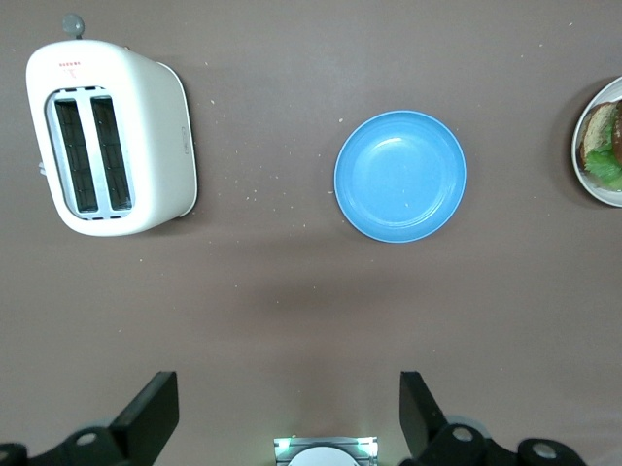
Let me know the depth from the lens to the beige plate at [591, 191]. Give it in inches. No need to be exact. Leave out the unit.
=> 22
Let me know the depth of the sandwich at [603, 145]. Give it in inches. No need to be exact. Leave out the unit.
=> 21
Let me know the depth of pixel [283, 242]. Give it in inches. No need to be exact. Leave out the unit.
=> 24
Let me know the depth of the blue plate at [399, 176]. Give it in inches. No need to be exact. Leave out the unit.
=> 23
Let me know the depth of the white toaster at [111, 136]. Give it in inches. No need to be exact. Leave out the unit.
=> 18
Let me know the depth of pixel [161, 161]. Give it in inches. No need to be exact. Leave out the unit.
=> 18
